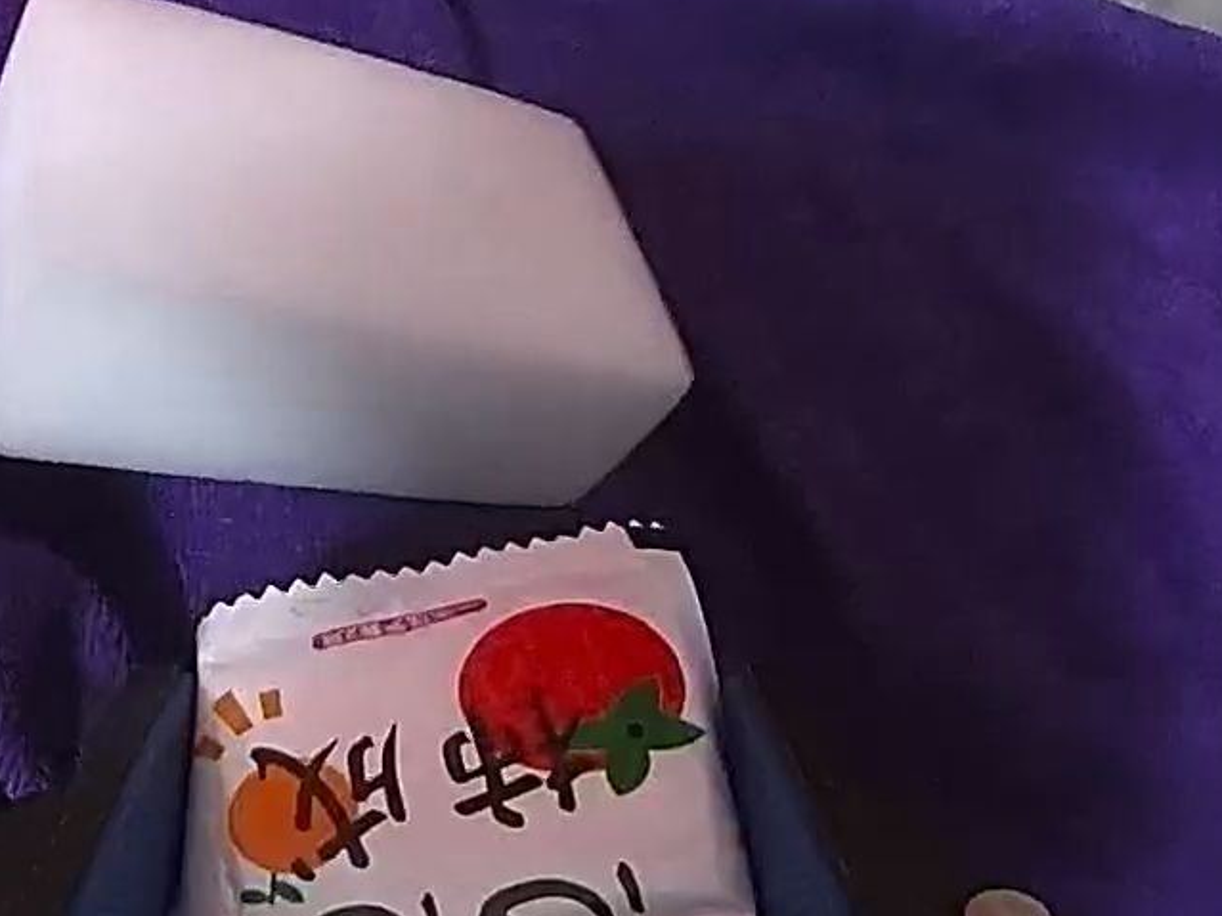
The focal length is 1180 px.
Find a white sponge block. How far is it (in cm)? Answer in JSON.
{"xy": [272, 253], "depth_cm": 12.6}
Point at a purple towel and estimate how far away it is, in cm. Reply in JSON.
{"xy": [957, 368], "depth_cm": 18.8}
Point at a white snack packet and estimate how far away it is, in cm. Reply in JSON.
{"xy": [473, 846], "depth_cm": 10.5}
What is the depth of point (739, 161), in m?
0.195
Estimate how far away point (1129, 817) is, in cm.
15.8
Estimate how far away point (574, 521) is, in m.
0.160
